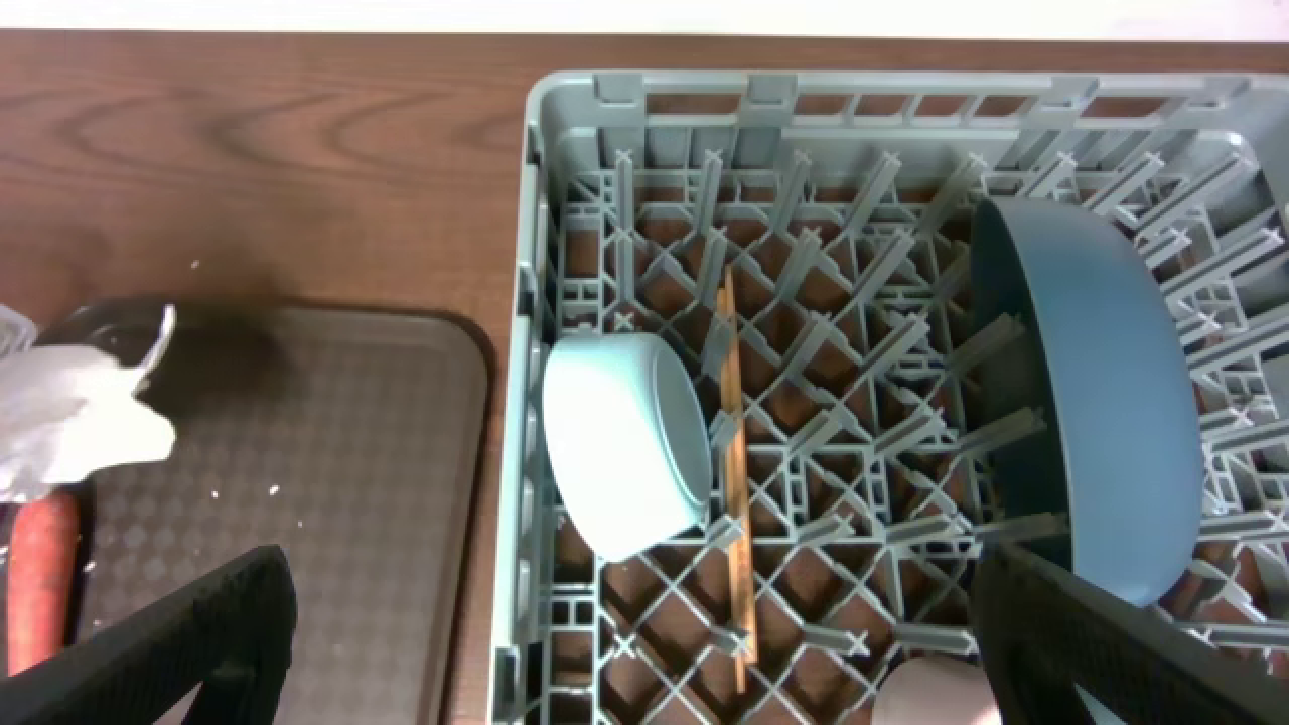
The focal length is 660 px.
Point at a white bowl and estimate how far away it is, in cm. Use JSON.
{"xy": [629, 452], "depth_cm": 29.3}
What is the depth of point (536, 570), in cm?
33.9
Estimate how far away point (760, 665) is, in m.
0.368
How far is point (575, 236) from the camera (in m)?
0.461
